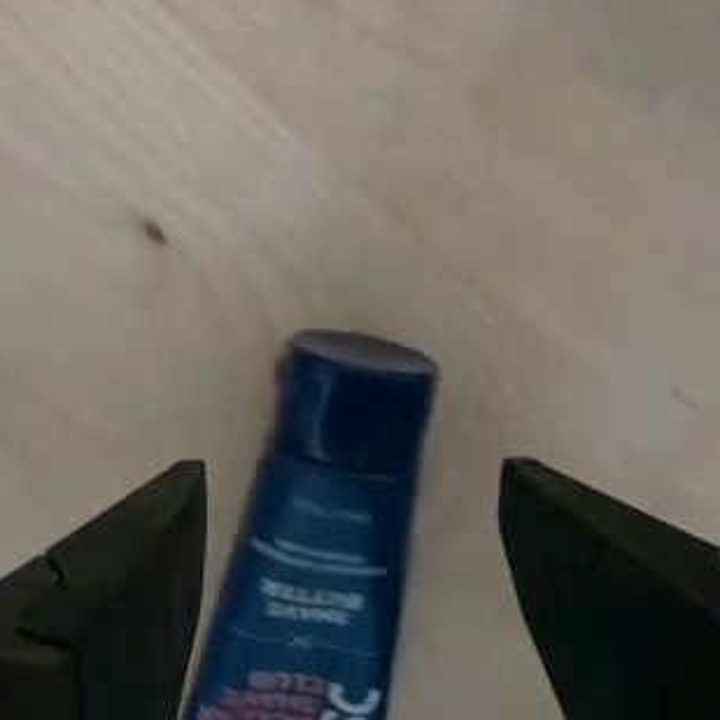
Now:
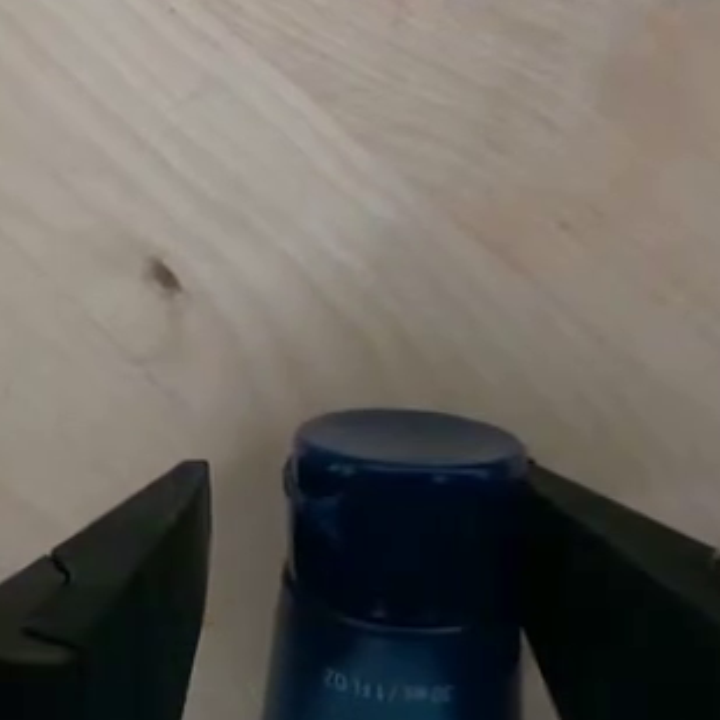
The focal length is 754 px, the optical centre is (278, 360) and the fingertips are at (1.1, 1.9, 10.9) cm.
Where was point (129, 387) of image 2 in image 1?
[127, 317]
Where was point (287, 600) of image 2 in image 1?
[267, 453]
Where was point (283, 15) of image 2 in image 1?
[241, 35]
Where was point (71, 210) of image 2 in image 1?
[79, 182]
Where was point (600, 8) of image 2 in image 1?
[471, 43]
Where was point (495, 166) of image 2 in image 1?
[397, 157]
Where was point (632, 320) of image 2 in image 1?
[489, 270]
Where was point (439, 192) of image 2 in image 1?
[357, 175]
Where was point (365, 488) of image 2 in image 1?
[336, 383]
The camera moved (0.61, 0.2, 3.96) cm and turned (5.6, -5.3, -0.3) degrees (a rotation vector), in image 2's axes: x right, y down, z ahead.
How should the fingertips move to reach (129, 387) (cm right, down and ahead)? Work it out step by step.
Match in image 1: (127, 317)
Lens distortion: small
Without the rotation = (127, 317) rotated by (-5.6, 5.3, 0.3) degrees = (199, 390)
Parallax in x = 199 - 129 = 70 px
Pixels from centre = 199 - 278 = -79 px
Depth = (focal length × move right - pixels from centre × move ahead) / parallax = (754 × 0.61 - (-79) × 3.96) / 70 = (459.94 - (-312.84)) / 70 = 772.78 / 70 = 11.0 cm
Right of the camera = (x - centre x) × depth / focal length = (129 - 278) × 11.0 / 754 = -2.2 cm
Down from the camera = (y - centre y) × depth / focal length = (387 - 360) × 11.0 / 754 = 0.4 cm
From the fingertips = (right, down, depth) - fingertips = (-2.2, 0.4, 11.0) - (1.1, 1.9, 10.9) = (-3.3, -1.5, 0.1) cm
If I closed now, would that point be between the fingertips? maybe
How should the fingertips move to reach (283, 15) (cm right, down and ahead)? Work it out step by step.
Match in image 1: (241, 35)
Lens distortion: small
Without the rotation = (241, 35) rotated by (-5.6, 5.3, 0.3) degrees = (312, 119)
Parallax in y = 119 - 15 = 104 px
Pixels from centre = 119 - 360 = -241 px
Depth = (focal length × move down - pixels from centre × move ahead) / parallax = (754 × 0.2 - (-241) × 3.96) / 104 = (150.8 - (-954.36)) / 104 = 1105.16 / 104 = 10.6 cm
Right of the camera = (x - centre x) × depth / focal length = (283 - 278) × 10.6 / 754 = 0.1 cm
Down from the camera = (y - centre y) × depth / focal length = (15 - 360) × 10.6 / 754 = -4.9 cm
From the fingertips = (right, down, depth) - fingertips = (0.1, -4.9, 10.6) - (1.1, 1.9, 10.9) = (-1.0, -6.8, -0.3) cm
If I closed now, would that point be between the fingertips? no
